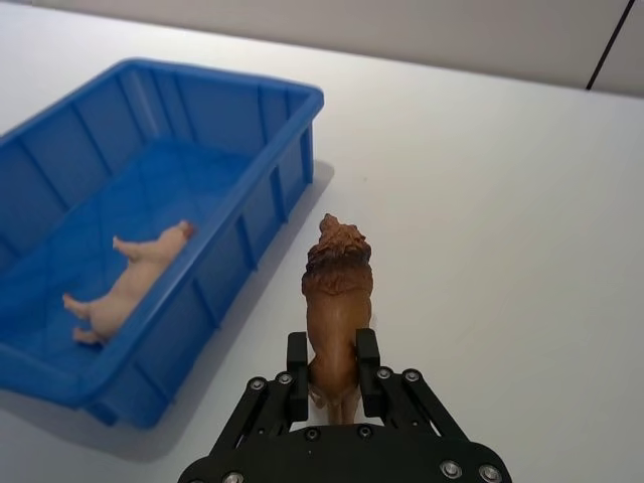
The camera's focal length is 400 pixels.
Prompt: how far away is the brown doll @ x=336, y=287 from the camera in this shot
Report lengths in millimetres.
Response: 174 millimetres

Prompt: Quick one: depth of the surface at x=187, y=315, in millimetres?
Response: 197 millimetres

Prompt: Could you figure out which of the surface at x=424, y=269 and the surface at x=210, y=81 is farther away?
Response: the surface at x=210, y=81

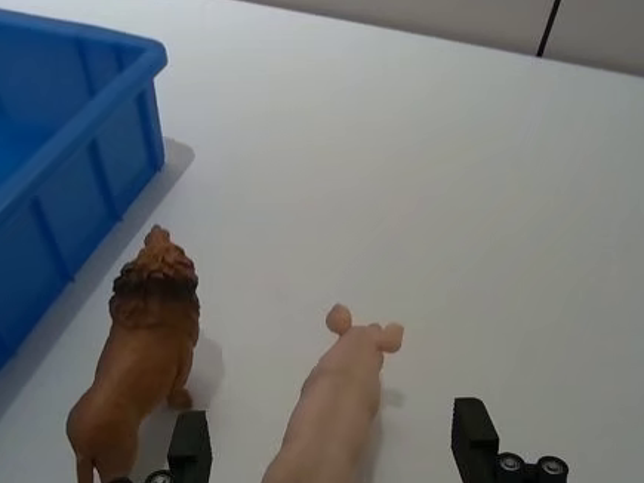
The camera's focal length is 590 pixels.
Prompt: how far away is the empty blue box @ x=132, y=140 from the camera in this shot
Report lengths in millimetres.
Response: 314 millimetres

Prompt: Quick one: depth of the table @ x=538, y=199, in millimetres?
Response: 351 millimetres

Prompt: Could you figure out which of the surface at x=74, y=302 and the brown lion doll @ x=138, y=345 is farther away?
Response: the surface at x=74, y=302

